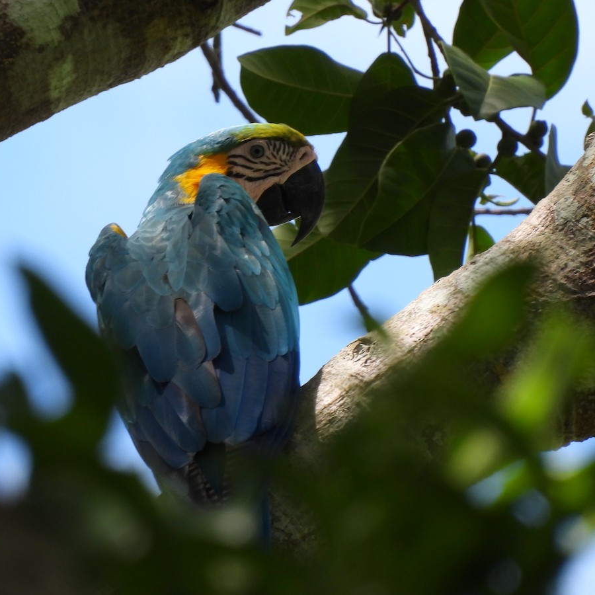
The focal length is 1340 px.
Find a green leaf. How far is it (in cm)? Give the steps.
Location: (372, 143)
Edge pixels: (334, 238), (404, 72)
Span in the image = sqrt((404 - 334)^2 + (238 - 72)^2) = 180 px
Real span ≈ 16.0 cm
Depth = focal length * real span / span in the image = 1340 * 16.0 / 180 = 119.1 cm
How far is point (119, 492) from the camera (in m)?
0.569
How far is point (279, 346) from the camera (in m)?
0.998
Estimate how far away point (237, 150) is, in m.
1.309
